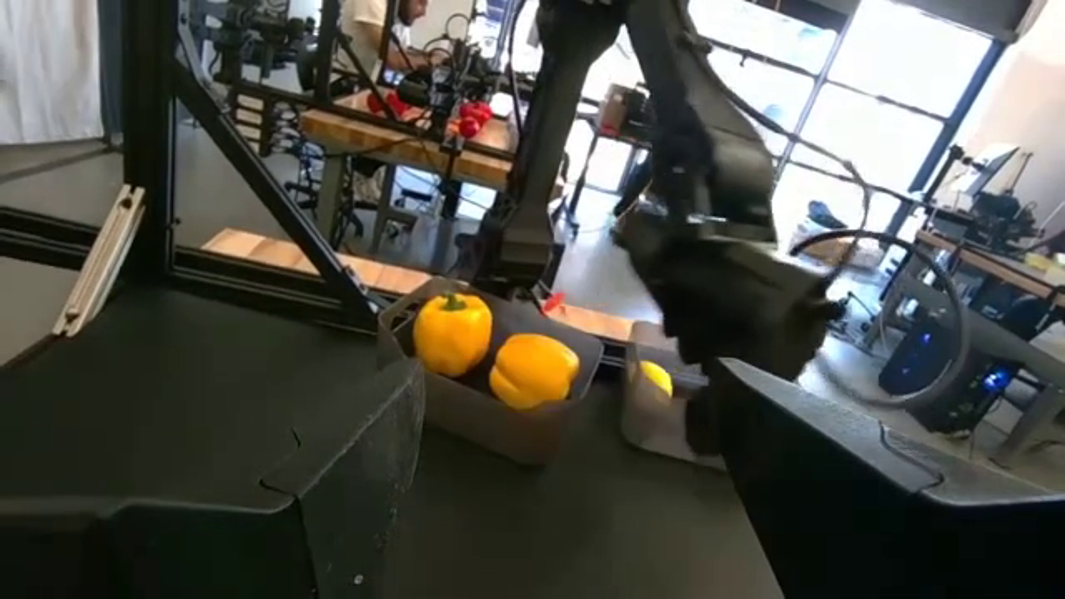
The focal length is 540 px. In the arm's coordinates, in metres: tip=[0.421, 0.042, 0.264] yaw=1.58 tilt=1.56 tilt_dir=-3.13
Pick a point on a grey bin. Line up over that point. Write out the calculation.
Grey bin: at (516, 433)
Spot straight below the gripper: below the picture
Offset right in the picture ~ 0.038 m
Offset up in the picture ~ 0.298 m
Picture right, in the arm's axes = (cos(yaw), sin(yaw)) = (cos(1.58), sin(1.58)) = (-0.009, 1.000)
Picture up, in the arm's axes = (-sin(yaw), cos(yaw)) = (-1.000, -0.009)
Move = offset right * picture right + offset up * picture up = 0.038 * (-0.009, 1.000) + 0.298 * (-1.000, -0.009) = (-0.298, 0.035) m
Target = tip + move = (0.421, 0.042) + (-0.298, 0.035) = (0.123, 0.077) m
Length of the move = sqrt((-0.298)**2 + 0.035**2) = 0.300 m
Lined up before the move (within 0.02 m)? 0.300 >= 0.02, so no
